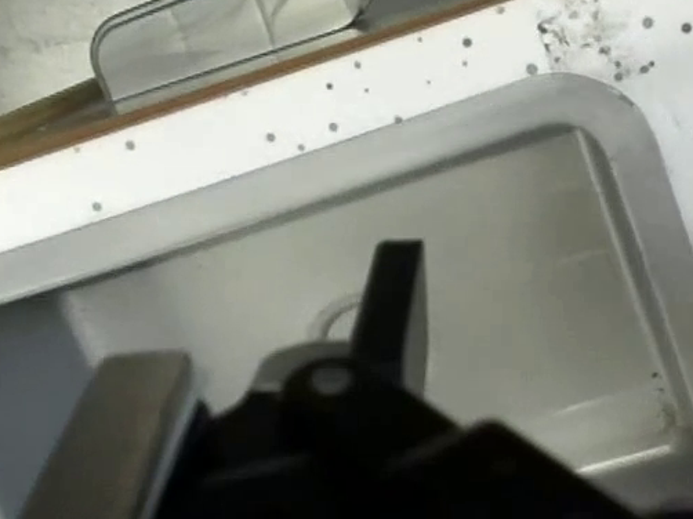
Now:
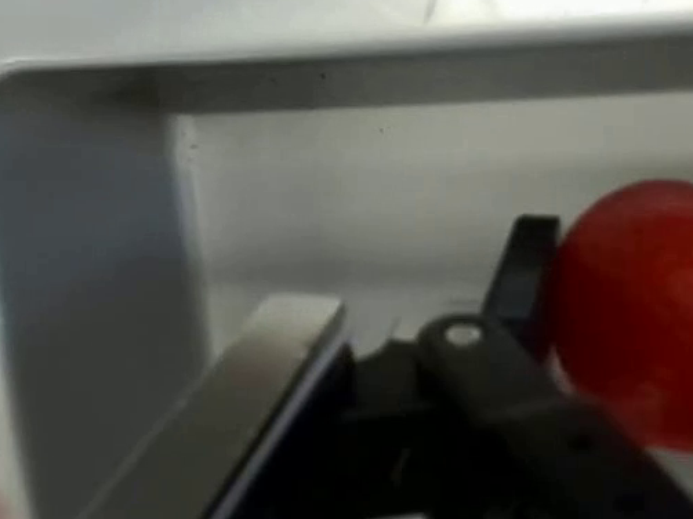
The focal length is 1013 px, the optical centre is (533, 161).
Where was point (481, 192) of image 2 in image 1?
[275, 291]
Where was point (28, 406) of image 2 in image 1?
[9, 514]
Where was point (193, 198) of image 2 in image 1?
[92, 344]
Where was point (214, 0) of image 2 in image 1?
[36, 255]
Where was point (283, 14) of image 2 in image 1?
[78, 252]
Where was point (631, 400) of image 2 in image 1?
hidden
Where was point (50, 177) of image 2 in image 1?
out of view
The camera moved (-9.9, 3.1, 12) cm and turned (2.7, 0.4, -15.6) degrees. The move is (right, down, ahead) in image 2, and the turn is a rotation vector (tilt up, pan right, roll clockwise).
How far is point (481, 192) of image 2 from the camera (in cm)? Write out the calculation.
Same point in image 1: (275, 291)
Lens distortion: small
Without the rotation = (275, 291) rotated by (-2.7, -0.4, 15.6) degrees = (234, 264)
Parallax in x = 234 - 481 = -247 px
Pixels from centre = 234 - 533 = -299 px
Depth = (focal length * move right - pixels from centre * move ahead) / parallax = (1013 * (-9.9) - (-299) * 12) / (-247) = (-10028.7 - (-3588)) / (-247) = -6440.7 / (-247) = 26.1 cm
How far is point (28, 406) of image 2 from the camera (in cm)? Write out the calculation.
Same point in image 1: (9, 514)
Lens distortion: small
Without the rotation = (9, 514) rotated by (-2.7, -0.4, 15.6) degrees = (-91, 410)
Parallax in x = -91 - 28 = -119 px
Pixels from centre = -91 - 533 = -624 px
Depth = (focal length * move right - pixels from centre * move ahead) / parallax = (1013 * (-9.9) - (-624) * 12) / (-119) = (-10028.7 - (-7488)) / (-119) = -2540.7 / (-119) = 21.4 cm
